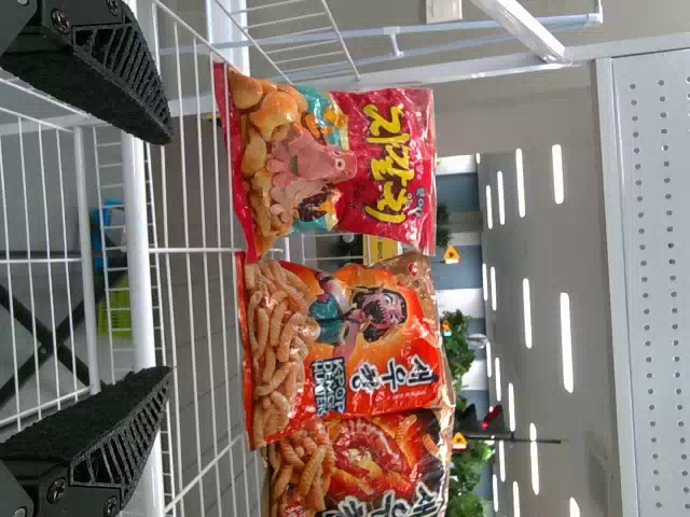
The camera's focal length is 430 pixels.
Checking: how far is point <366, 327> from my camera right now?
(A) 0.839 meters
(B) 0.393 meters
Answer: B
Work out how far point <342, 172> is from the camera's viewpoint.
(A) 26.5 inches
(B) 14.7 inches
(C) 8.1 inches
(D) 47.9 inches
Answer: B
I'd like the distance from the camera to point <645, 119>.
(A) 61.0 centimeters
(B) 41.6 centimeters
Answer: B
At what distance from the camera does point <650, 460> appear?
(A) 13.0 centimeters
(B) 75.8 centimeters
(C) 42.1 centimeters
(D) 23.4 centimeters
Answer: C
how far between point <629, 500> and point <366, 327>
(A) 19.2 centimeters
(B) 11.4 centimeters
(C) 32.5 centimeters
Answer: C
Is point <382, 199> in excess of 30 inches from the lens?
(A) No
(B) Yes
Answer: A
